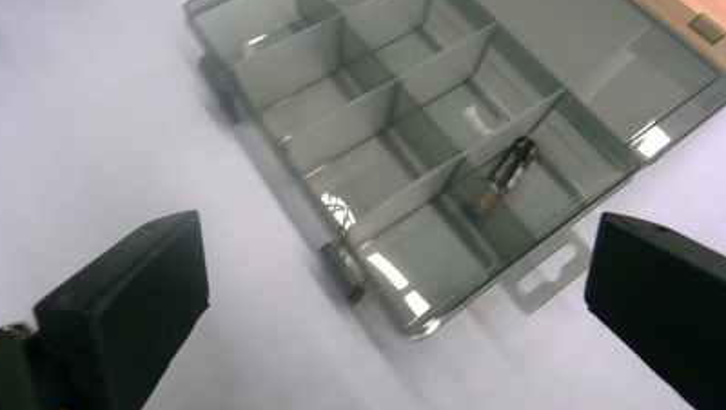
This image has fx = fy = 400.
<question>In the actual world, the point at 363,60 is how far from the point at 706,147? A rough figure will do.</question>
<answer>202 millimetres</answer>
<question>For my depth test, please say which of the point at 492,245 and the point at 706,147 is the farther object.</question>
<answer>the point at 706,147</answer>
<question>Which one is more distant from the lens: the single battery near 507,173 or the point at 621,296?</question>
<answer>the single battery near 507,173</answer>
